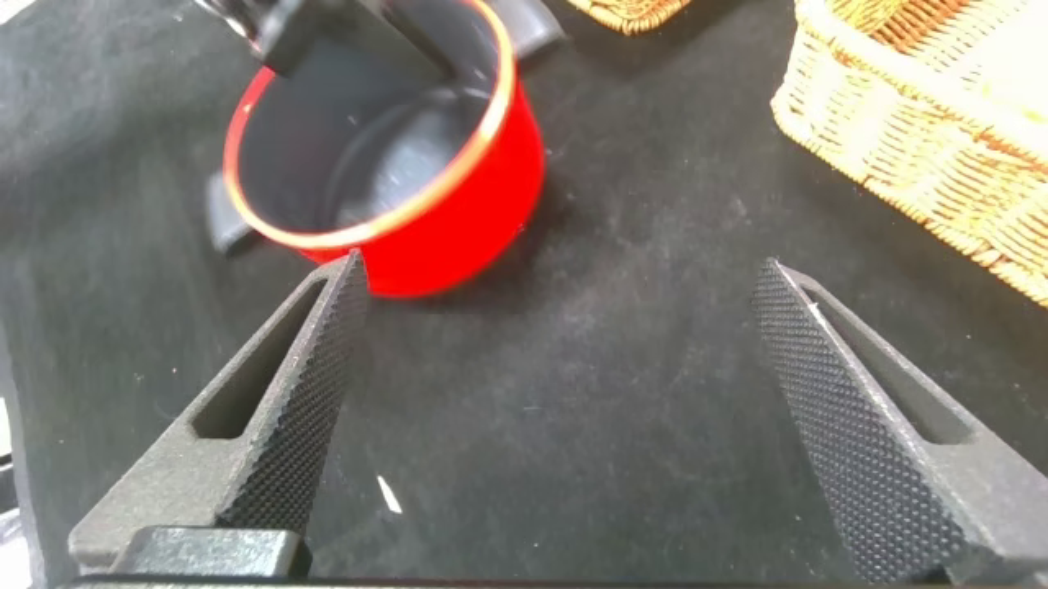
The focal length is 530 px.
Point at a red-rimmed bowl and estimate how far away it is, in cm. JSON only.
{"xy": [383, 162], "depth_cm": 31.1}
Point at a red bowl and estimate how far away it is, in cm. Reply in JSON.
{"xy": [431, 238], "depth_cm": 23.3}
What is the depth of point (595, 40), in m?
0.343
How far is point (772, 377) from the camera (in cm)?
23.2
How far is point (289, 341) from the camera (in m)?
0.111
